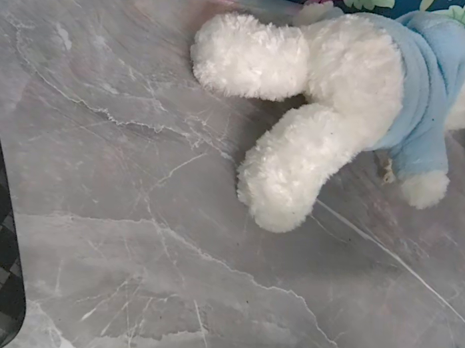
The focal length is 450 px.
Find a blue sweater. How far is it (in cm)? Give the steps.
Pixel: (433, 40)
Opposite edges: (417, 12), (426, 172)
Size in the image = sqrt((426 - 417)**2 + (172 - 12)**2) = 160 px
True size ~ 13.6 cm
Distance from the camera = focal length * true size / size in the image = 450 * 13.6 / 160 = 38.2 cm
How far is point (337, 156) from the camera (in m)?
0.363
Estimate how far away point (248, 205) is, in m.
0.376
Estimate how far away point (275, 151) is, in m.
0.358
